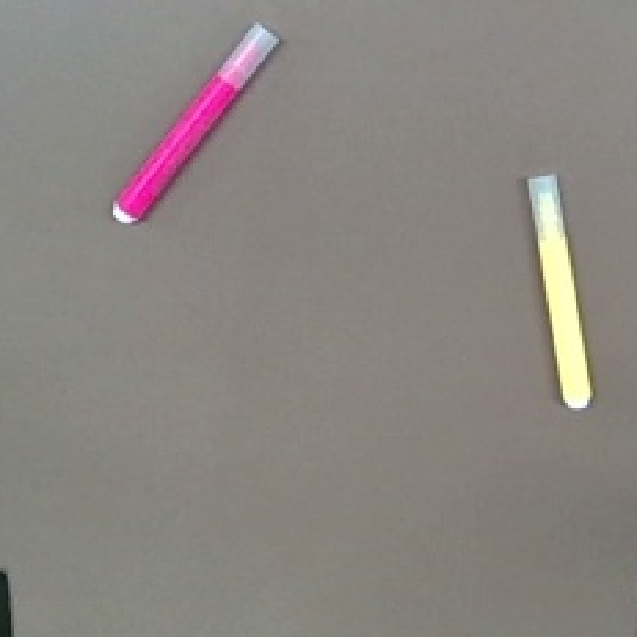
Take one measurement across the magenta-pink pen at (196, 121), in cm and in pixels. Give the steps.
Real size ≈ 13.2 cm
Endpoints: (119, 221), (266, 32)
Size in the image = √((266 − 119)² + (221 − 32)²) = 239 px
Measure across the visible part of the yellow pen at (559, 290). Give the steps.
Real size ≈ 13.4 cm
Endpoints: (541, 175), (579, 409)
Size in the image = √((579 − 541)² + (409 − 175)²) = 237 px
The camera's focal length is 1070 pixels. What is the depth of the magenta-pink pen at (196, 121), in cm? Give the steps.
Depth = focal length × real size / size in the image = 1070 × 13.2 / 239 = 59.1 cm
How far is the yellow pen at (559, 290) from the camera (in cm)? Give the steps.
Depth = focal length × real size / size in the image = 1070 × 13.4 / 237 = 60.5 cm
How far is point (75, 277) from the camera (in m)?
0.602
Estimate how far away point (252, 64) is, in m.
0.579
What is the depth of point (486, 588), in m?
0.623
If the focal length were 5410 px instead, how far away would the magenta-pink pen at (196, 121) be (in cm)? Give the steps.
Depth = focal length × real size / size in the image = 5410 × 13.2 / 239 = 298.8 cm
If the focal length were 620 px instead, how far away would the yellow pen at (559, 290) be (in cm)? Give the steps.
Depth = focal length × real size / size in the image = 620 × 13.4 / 237 = 35.1 cm
